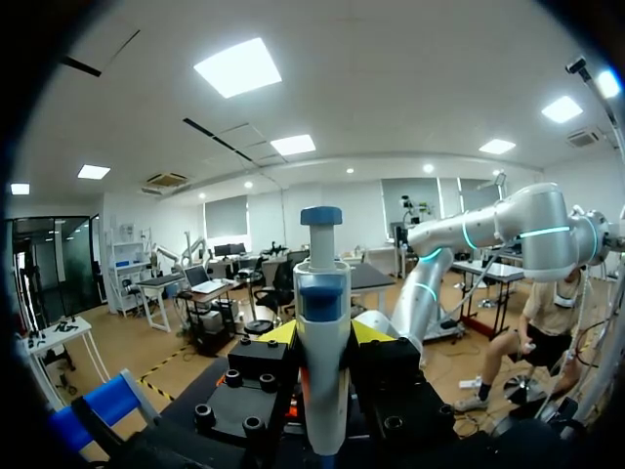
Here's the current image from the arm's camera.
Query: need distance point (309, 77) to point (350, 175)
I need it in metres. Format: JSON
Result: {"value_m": 3.33}
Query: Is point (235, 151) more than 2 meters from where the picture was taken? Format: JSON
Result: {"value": true}
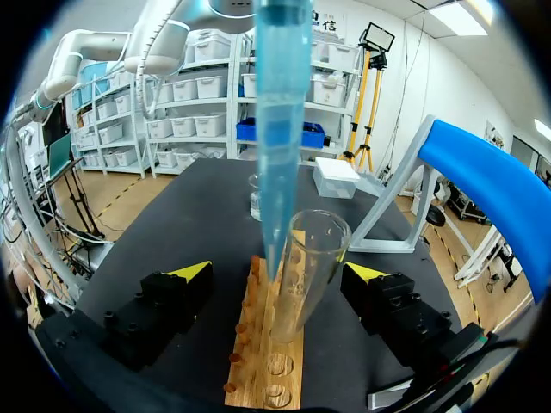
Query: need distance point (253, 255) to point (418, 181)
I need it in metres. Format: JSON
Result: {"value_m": 2.97}
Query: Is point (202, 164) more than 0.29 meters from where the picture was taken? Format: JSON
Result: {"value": true}
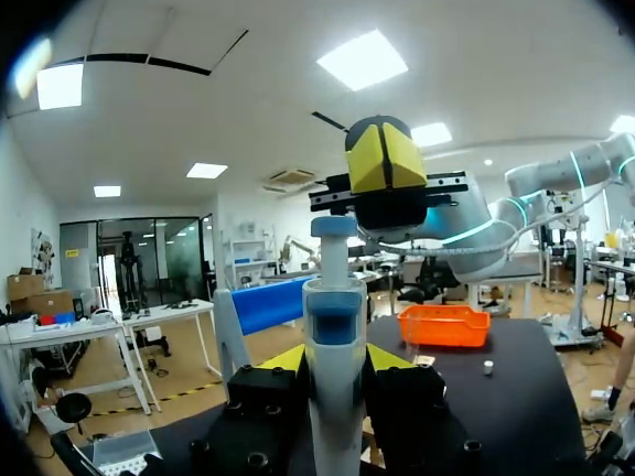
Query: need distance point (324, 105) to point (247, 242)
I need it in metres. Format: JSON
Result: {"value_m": 3.54}
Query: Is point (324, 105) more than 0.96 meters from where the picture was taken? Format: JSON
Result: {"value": true}
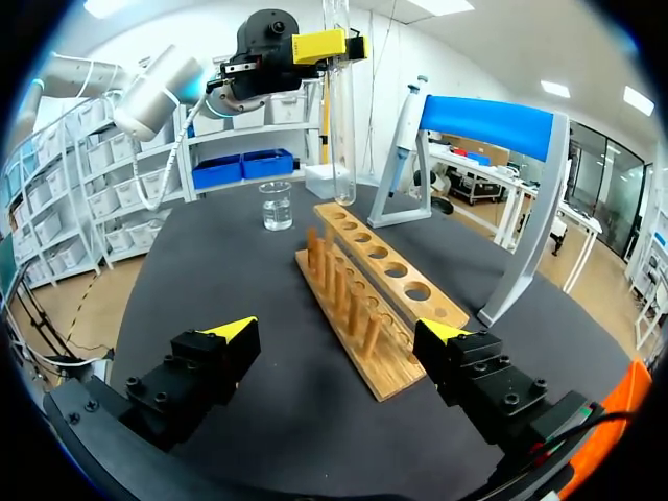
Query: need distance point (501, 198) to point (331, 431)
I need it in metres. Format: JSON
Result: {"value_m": 4.26}
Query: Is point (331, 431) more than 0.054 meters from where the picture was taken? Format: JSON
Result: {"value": true}
